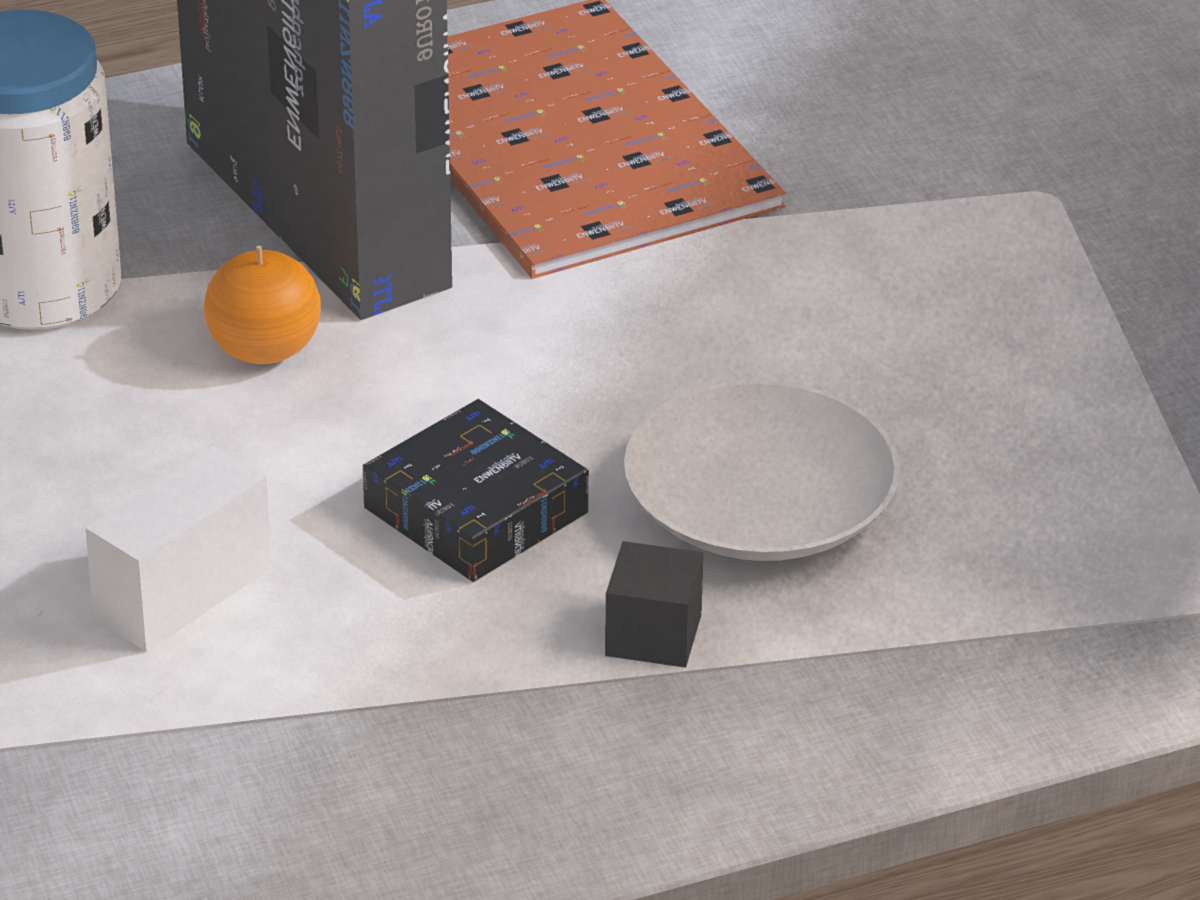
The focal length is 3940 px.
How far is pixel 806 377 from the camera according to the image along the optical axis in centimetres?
202.8

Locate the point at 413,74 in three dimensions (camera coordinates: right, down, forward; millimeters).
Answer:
(-94, -190, 1991)

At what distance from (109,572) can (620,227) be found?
40.3 centimetres

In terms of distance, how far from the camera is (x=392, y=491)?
1914mm

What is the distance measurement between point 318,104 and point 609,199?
0.196 meters

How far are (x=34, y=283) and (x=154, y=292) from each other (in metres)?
0.077

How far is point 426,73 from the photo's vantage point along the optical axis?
1.996 metres

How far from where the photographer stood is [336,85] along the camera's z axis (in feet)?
6.526

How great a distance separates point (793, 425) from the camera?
6.477ft

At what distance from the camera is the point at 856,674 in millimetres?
1850

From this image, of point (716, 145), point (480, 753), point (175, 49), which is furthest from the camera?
point (175, 49)

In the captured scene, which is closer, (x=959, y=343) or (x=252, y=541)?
(x=252, y=541)

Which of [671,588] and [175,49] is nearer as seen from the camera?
[671,588]

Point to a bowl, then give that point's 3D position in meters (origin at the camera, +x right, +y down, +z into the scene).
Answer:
(762,469), at (0.081, 0.010, 1.962)

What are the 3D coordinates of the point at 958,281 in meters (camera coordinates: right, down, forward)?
(0.191, -0.090, 2.096)

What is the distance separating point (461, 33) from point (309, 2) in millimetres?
292

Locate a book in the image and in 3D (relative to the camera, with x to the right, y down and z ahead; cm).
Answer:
[588,141], at (-0.6, -17.1, 218.1)

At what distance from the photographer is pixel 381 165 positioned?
2.013 m

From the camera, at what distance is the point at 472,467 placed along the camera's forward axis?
6.305 feet
